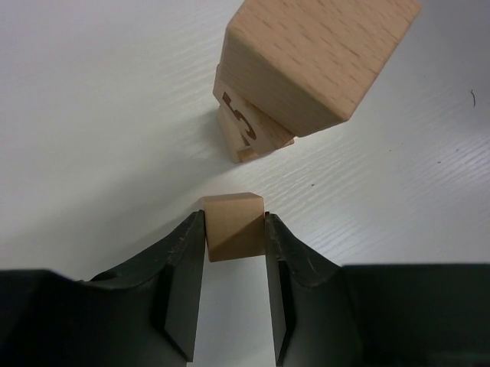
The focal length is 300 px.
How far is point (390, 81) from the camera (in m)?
0.189
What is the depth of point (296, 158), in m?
0.181
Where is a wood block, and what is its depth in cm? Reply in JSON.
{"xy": [303, 59], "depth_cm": 5.8}
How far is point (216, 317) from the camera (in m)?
0.176
